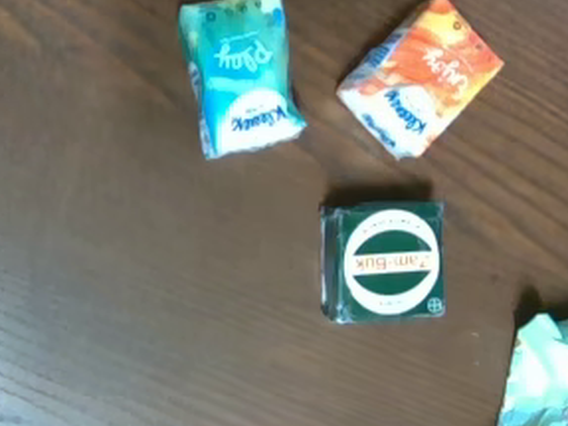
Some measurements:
The breadth of the dark-green box @ (380, 236) is about 0.065m.
